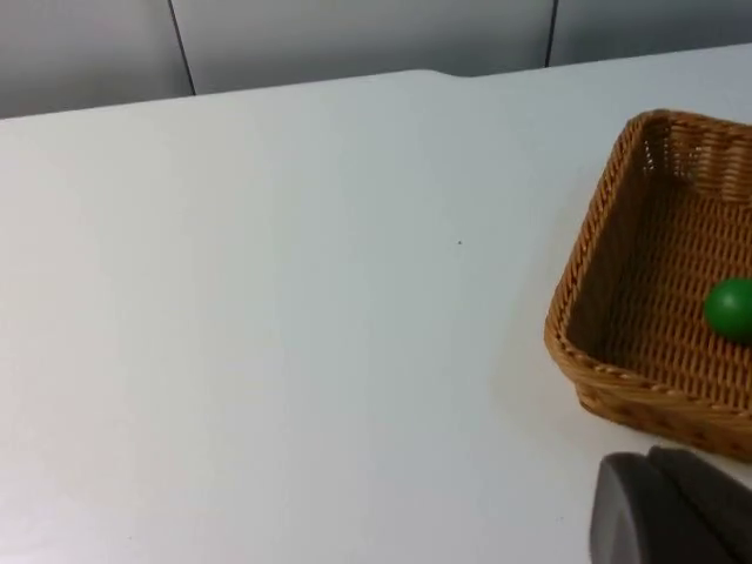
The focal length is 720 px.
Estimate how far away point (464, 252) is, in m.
0.574
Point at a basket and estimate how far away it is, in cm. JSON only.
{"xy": [640, 394], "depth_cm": 39.6}
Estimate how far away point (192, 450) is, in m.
0.458
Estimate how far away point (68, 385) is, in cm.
49.6
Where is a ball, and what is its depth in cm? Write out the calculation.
Location: (731, 308)
Opposite edges: (727, 279), (727, 338)
Size in pixels = 338 - 279 = 59 px
Real size ≈ 4.0 cm
Distance = focal length × real size / size in pixels = 720 × 4.0 / 59 = 48.8 cm
